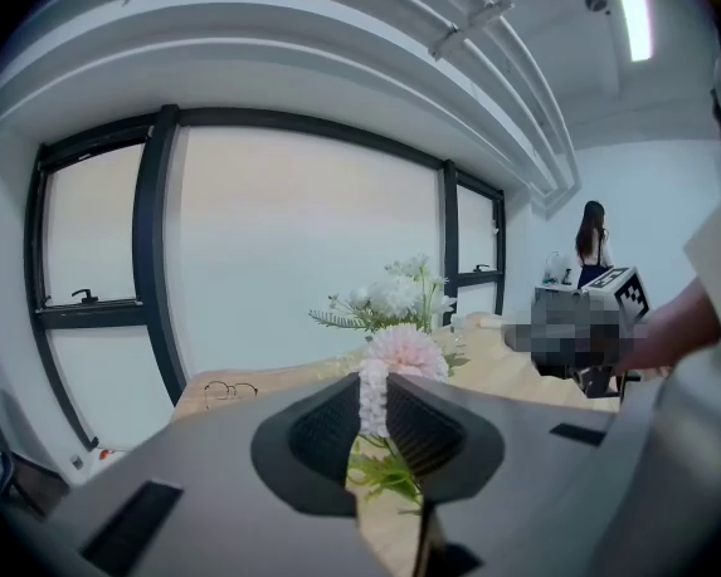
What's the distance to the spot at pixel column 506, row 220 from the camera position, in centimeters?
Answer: 153.6
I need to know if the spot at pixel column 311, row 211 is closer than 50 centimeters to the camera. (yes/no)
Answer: No.
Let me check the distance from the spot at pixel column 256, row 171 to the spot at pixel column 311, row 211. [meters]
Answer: 0.318
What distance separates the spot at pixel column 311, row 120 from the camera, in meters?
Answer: 0.718
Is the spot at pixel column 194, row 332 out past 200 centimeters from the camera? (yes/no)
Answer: No.
